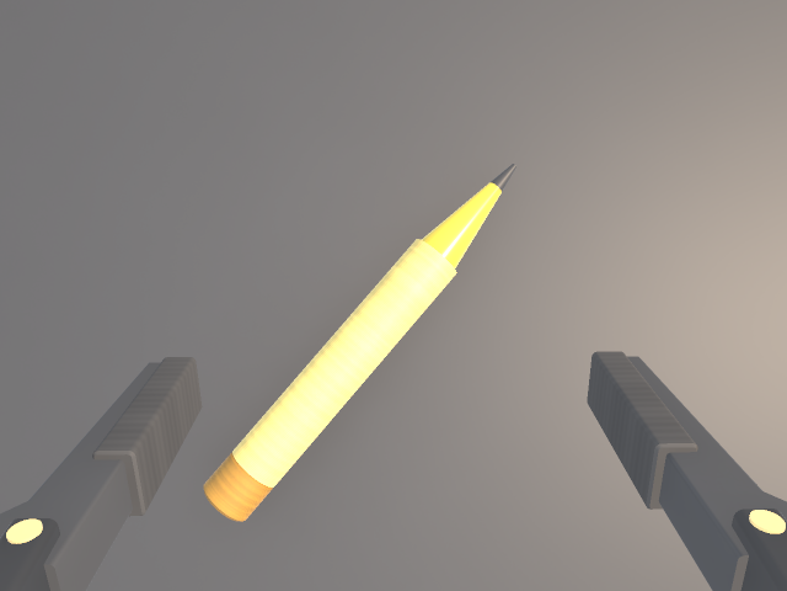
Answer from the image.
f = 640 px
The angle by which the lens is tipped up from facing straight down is 5°.
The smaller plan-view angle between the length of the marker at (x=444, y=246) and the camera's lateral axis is 49°.
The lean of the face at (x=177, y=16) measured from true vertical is 90°.
